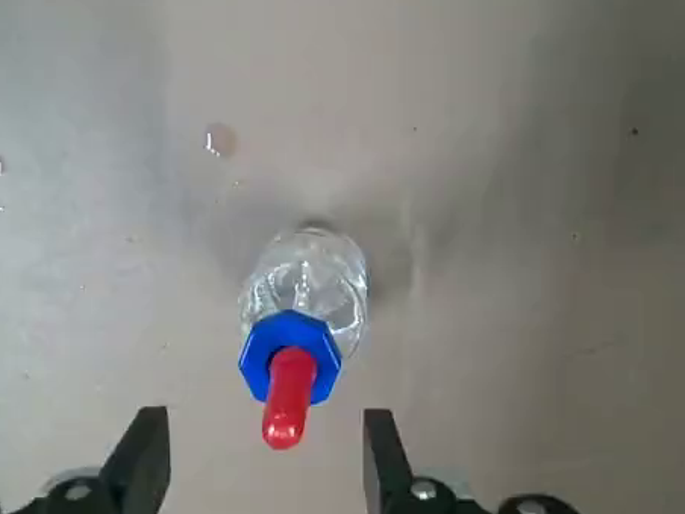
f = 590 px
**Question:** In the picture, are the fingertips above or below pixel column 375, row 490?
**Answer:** above

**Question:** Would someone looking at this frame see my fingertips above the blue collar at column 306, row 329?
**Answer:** no

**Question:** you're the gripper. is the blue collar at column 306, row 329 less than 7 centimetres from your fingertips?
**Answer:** yes

